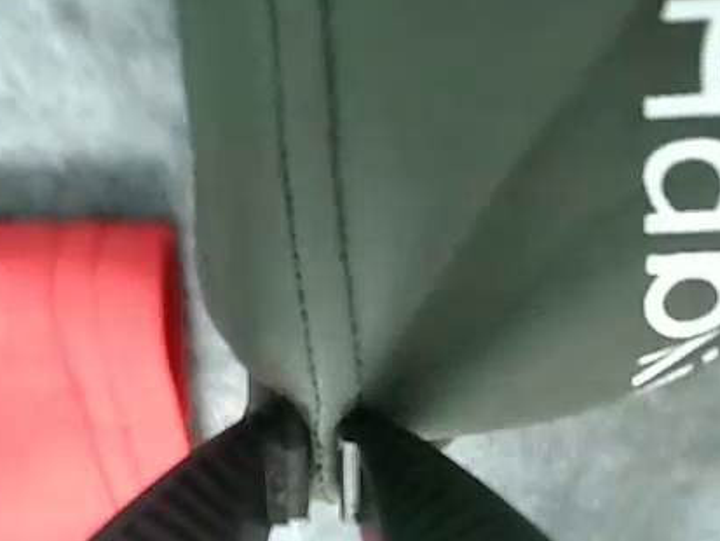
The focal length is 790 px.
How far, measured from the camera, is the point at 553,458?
0.193 m

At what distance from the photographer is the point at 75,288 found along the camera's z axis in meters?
0.127

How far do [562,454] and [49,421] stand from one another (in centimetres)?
11.7

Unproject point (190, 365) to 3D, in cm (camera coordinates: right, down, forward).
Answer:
(-3.3, 1.9, 15.5)

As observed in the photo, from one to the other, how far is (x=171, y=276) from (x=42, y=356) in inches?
1.02

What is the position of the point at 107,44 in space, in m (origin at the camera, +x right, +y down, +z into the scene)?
(-0.037, -0.033, 0.115)

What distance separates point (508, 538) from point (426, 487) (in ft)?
0.046

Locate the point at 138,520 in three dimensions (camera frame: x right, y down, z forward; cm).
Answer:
(-2.8, 3.2, 10.0)

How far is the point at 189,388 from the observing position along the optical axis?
15.9 cm

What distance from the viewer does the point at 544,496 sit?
20.5 centimetres

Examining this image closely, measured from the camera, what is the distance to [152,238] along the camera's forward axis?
128 mm

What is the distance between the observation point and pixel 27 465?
15.2cm

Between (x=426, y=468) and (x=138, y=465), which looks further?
(x=138, y=465)

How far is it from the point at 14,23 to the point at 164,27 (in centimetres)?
2.0

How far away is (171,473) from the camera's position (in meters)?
0.110

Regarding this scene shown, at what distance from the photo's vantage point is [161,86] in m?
0.120

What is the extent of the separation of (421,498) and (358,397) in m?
0.027

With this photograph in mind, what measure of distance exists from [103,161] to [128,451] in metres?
0.058

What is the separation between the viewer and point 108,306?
0.129 metres
